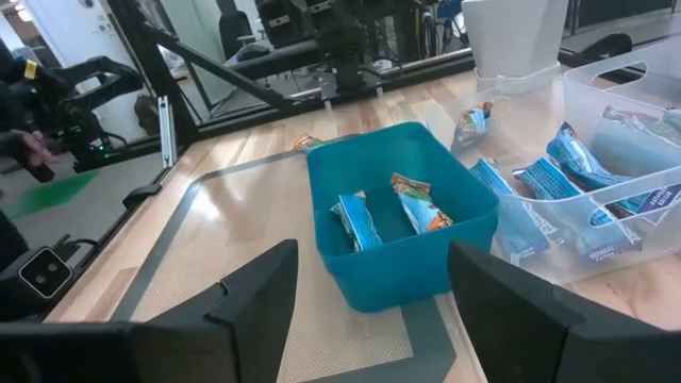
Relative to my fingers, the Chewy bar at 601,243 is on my right.
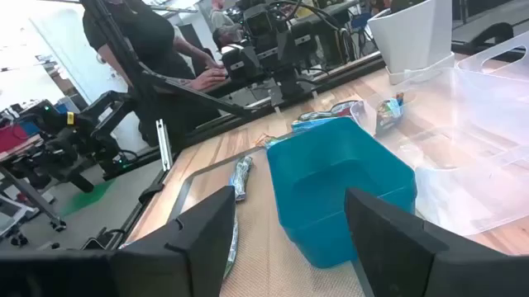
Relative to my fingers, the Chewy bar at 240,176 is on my left.
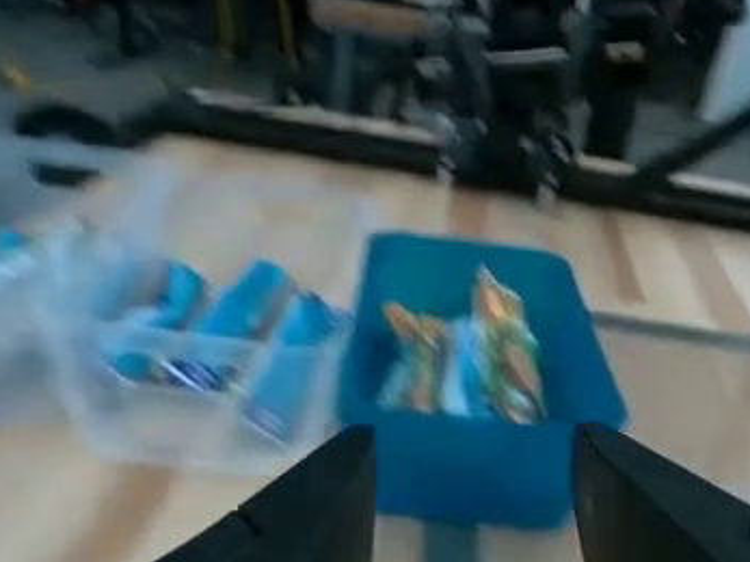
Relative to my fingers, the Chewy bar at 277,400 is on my left.
